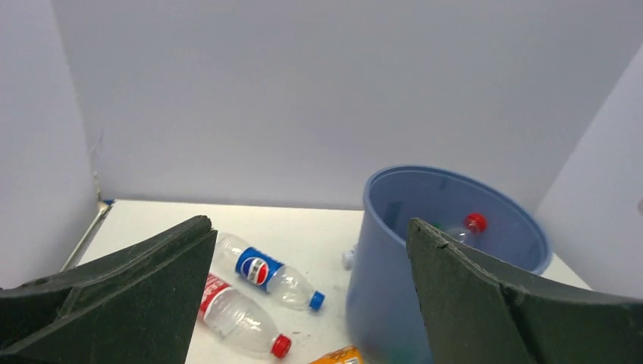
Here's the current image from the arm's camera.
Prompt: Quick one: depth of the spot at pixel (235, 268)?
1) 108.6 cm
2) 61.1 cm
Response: 2) 61.1 cm

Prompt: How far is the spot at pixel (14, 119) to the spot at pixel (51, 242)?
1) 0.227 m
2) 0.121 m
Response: 1) 0.227 m

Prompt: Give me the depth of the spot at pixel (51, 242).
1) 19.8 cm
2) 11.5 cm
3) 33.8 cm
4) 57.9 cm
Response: 4) 57.9 cm

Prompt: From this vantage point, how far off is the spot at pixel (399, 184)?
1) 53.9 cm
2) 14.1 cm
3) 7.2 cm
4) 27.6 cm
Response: 1) 53.9 cm

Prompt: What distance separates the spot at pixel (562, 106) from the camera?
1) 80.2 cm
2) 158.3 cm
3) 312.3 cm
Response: 1) 80.2 cm

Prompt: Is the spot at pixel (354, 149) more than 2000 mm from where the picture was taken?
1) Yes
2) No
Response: 2) No

